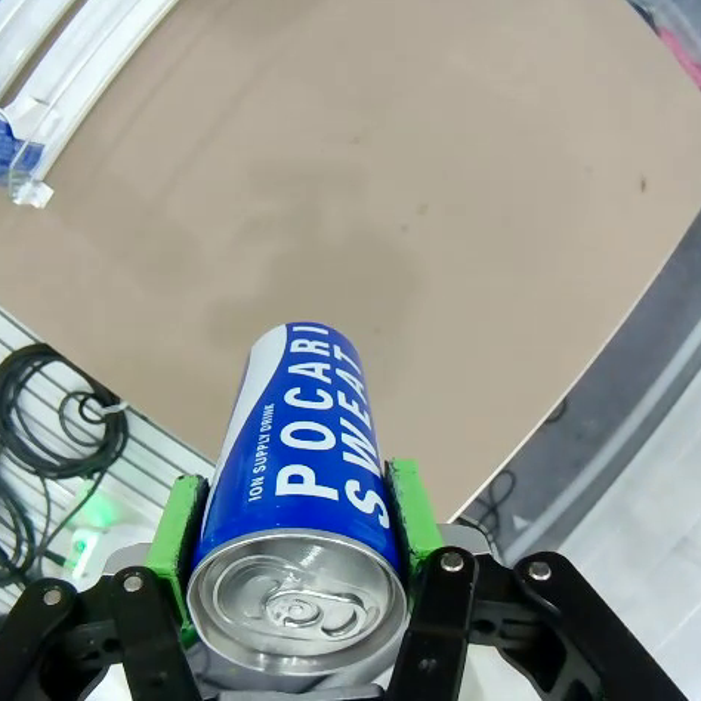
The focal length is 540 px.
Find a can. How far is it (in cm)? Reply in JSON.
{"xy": [296, 593], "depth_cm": 10.9}
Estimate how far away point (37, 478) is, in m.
0.612
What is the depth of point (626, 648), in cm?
7.5
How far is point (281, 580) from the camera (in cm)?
10.9
